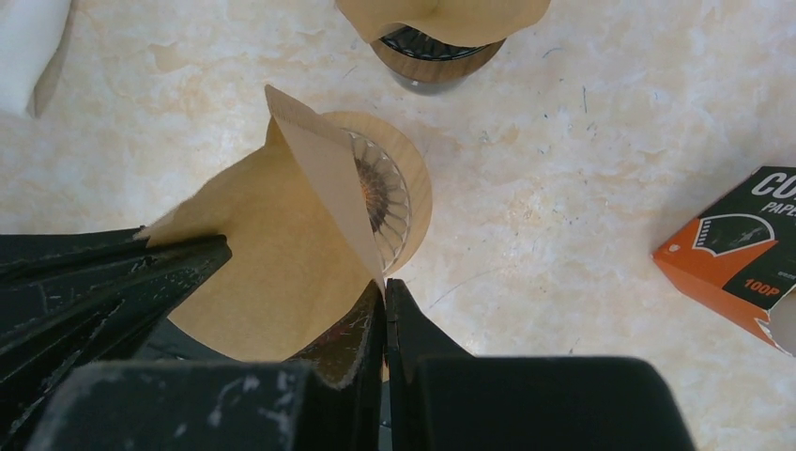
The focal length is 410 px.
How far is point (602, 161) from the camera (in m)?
0.397
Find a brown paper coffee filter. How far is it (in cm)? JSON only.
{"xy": [463, 23], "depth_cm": 18.3}
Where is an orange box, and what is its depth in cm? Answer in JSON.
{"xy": [725, 258], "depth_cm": 33.6}
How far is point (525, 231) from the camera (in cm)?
41.5
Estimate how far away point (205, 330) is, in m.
0.168
